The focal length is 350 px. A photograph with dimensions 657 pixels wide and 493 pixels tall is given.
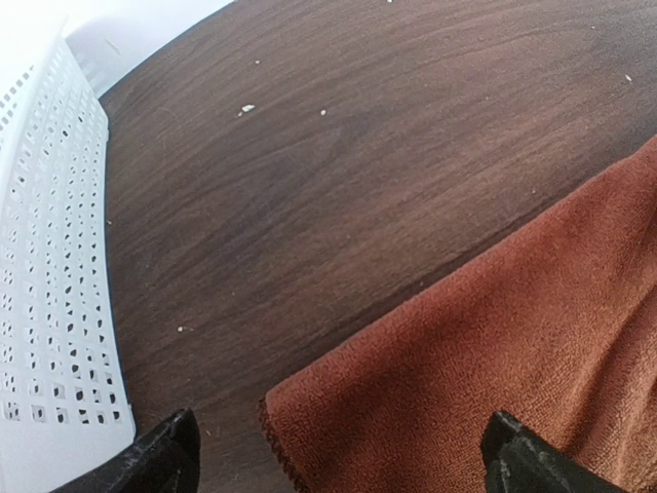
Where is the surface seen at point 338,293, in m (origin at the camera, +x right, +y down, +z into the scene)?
(0.000, 0.016, 0.152)

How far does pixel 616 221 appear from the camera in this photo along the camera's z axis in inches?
4.44

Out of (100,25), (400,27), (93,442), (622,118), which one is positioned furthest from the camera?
(100,25)

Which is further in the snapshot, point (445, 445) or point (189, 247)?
point (189, 247)

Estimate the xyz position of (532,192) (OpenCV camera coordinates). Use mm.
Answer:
(91, -30, 143)

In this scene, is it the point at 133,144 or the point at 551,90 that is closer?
the point at 551,90

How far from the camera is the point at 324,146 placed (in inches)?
7.05

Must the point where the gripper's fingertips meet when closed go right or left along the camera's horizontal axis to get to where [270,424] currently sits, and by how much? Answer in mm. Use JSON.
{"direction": "left", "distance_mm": 27}

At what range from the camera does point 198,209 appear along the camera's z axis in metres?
0.189

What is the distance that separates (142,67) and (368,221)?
296 millimetres

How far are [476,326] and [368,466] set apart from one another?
0.227ft

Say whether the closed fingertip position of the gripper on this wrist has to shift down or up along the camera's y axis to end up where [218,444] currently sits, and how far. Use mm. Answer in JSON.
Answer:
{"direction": "down", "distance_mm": 37}

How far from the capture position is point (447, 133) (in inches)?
6.44

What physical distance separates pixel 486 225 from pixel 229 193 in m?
0.135

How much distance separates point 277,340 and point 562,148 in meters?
0.169

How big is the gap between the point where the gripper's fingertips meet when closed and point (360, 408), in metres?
0.031

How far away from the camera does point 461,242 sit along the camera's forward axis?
0.145m

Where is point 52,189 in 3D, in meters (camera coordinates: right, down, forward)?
(-0.156, -0.037, 0.142)

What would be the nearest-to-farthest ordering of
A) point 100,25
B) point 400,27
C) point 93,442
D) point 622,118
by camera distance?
point 93,442, point 622,118, point 400,27, point 100,25

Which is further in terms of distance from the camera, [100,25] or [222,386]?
[100,25]

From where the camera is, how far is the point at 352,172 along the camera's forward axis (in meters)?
0.170

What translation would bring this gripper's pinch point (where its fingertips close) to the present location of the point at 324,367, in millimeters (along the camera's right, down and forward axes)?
(-6, -11, 34)

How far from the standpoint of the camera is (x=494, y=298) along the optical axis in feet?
0.414

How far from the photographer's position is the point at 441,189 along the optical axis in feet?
0.508

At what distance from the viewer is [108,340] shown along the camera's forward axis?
16.2cm

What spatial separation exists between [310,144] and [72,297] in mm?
151

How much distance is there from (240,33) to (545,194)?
0.854ft
